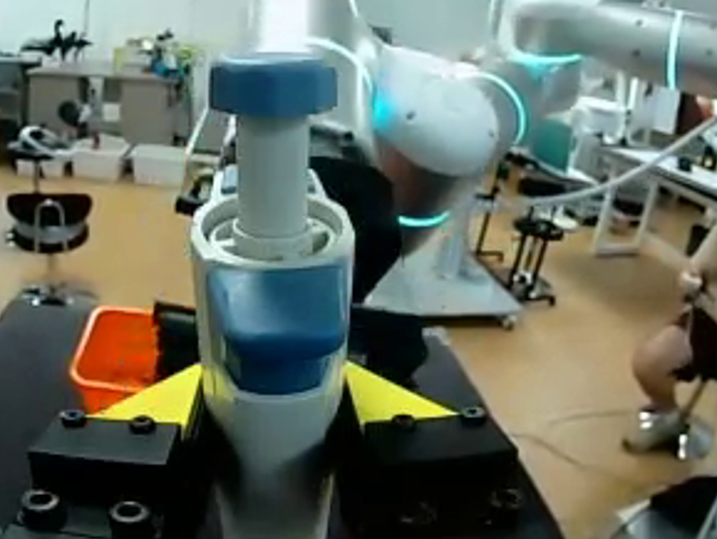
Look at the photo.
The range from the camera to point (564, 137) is 97.9 inches.
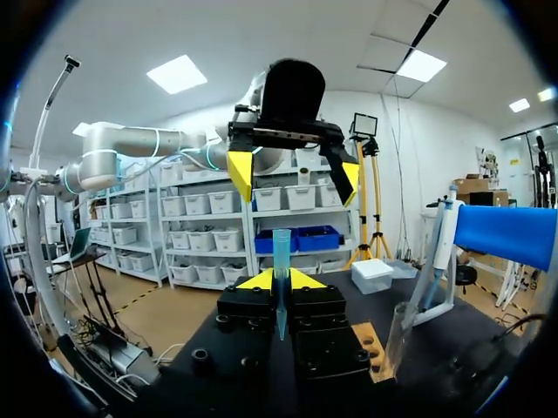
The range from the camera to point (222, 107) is 95.2 inches.
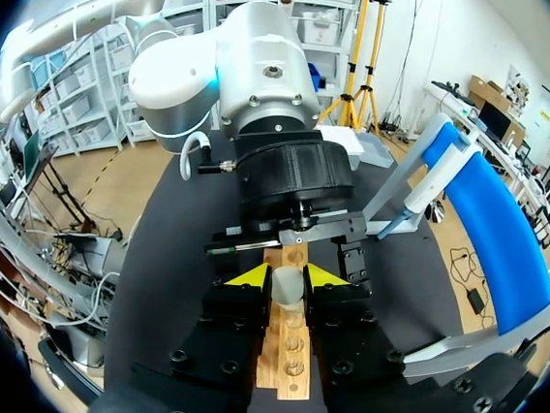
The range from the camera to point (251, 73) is 5.6 inches.
